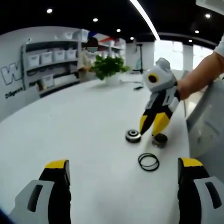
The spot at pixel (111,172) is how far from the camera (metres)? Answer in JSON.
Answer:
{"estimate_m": 0.176}
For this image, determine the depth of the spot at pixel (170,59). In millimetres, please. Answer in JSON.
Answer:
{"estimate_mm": 3700}
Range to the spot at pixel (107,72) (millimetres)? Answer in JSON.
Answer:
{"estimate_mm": 828}
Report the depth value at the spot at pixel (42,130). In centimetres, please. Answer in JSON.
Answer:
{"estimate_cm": 32.5}
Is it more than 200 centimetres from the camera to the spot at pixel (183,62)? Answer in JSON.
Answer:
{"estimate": true}
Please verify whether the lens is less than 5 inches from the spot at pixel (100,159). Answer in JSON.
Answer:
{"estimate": false}
